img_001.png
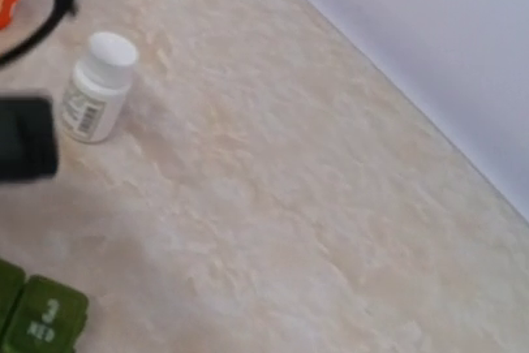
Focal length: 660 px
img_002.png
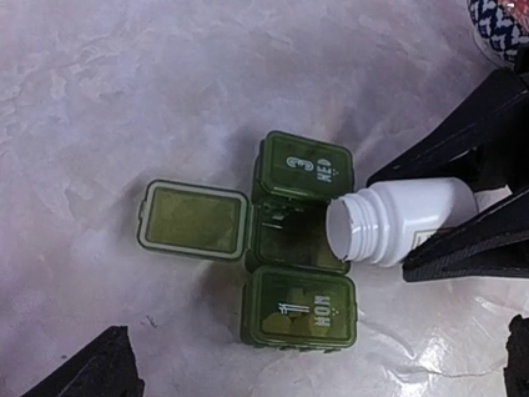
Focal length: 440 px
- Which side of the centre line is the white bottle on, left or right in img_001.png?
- Left
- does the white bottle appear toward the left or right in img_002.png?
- Right
